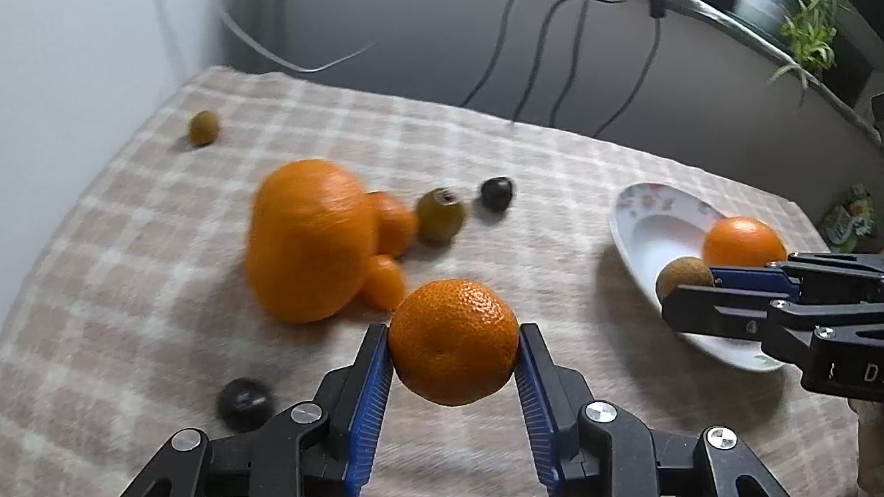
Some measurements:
<question>To shove the checked cloth @ (141,294) toward the middle of the image, which side of it do you press on, left or right?</question>
<answer>left</answer>
<question>Which half of the picture (left or right) would you mask so that the part of the checked cloth @ (141,294) stays visible?</question>
<answer>right</answer>
